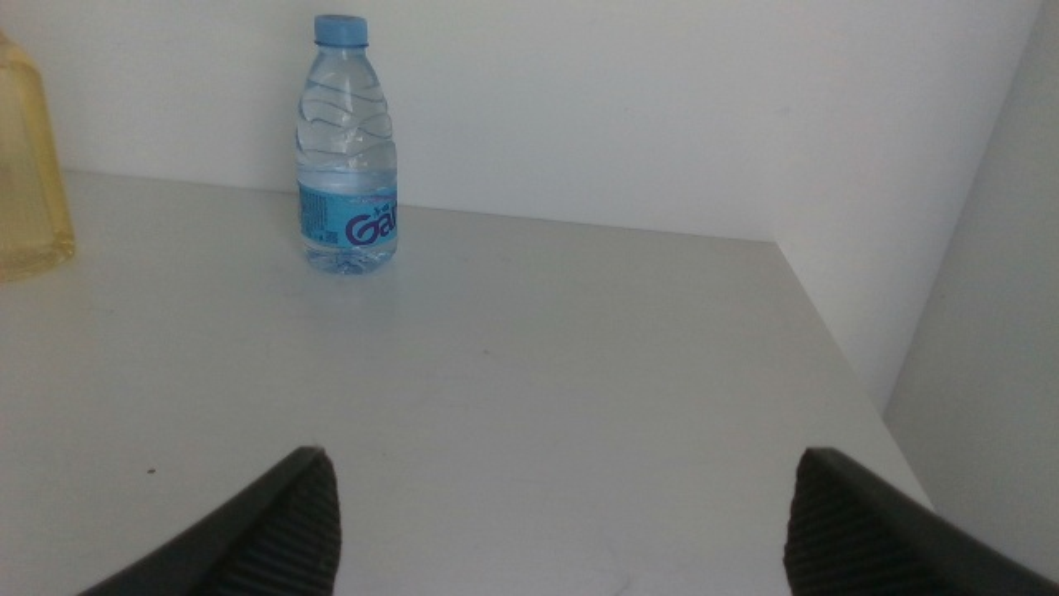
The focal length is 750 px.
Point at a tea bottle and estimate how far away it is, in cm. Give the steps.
Location: (30, 174)
Edges: (38, 72), (38, 273)
Span in the image = 273 - 72 = 201 px
True span ~ 12.8 cm
Distance from the camera = focal length * true span / span in the image = 750 * 12.8 / 201 = 47.8 cm
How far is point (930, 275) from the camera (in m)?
0.672
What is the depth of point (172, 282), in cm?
49.6
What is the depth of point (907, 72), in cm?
58.6
